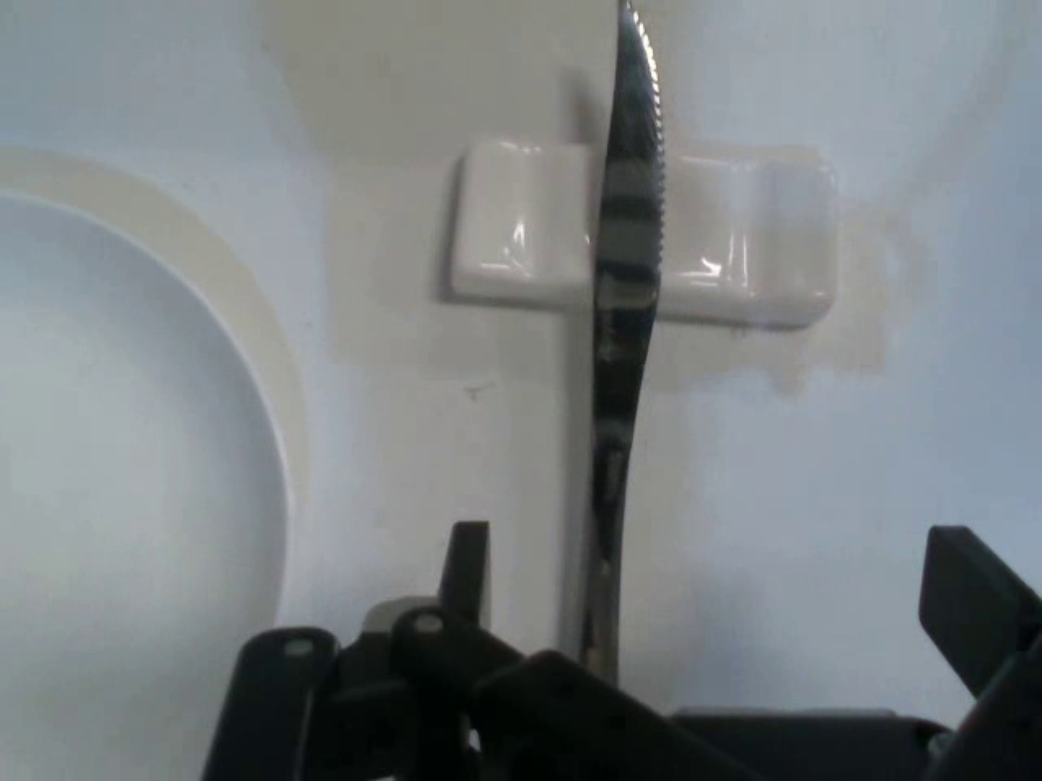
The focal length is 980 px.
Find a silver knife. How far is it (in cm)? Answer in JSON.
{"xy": [626, 244], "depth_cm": 25.9}
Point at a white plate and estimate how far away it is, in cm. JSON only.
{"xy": [129, 487], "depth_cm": 27.0}
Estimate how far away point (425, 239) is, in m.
0.282
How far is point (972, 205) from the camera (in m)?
0.282
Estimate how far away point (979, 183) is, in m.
0.282
